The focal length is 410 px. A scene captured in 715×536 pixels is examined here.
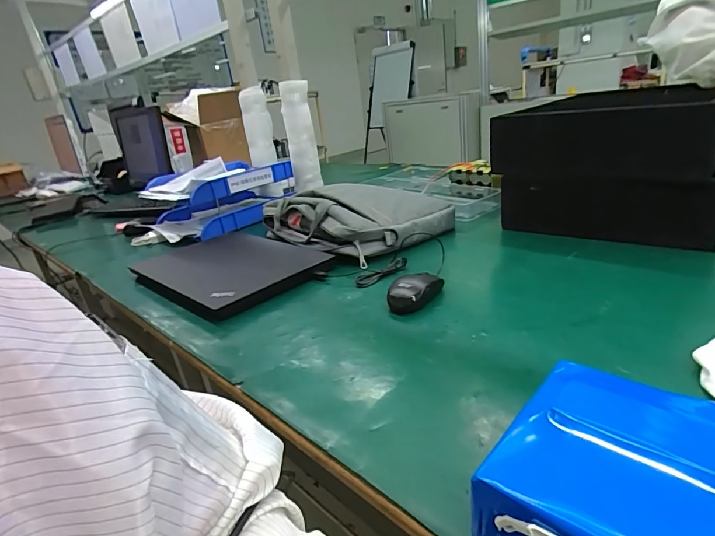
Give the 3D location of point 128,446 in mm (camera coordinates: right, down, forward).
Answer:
(-88, 69, 162)

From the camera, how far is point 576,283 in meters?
0.64

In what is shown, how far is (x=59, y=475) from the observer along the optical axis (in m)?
0.15

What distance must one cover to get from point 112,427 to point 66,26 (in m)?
2.62

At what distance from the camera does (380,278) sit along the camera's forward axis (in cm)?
72.6

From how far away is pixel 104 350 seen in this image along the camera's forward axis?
17.7 cm

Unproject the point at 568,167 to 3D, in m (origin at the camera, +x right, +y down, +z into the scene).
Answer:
(0.383, -0.183, 0.741)

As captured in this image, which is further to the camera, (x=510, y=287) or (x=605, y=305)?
(x=510, y=287)

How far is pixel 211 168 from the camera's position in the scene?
1256mm

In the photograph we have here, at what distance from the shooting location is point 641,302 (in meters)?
0.55

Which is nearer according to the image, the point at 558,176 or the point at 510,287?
the point at 510,287

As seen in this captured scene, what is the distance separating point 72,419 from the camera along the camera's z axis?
0.15 m

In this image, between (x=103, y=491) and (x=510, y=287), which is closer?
(x=103, y=491)

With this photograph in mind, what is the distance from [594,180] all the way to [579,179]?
24mm

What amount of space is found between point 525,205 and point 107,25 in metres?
1.99

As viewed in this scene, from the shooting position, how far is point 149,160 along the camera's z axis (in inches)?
57.72

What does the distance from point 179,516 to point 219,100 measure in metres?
1.47

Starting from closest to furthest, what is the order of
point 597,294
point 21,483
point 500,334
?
point 21,483, point 500,334, point 597,294

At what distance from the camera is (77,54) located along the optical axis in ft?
7.05

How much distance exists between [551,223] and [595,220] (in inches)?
3.17

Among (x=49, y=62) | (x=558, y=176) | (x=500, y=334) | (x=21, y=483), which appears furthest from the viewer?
(x=49, y=62)

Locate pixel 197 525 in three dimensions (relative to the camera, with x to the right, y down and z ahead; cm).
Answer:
(-8.5, 13.7, 22.3)

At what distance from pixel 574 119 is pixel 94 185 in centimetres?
221.5
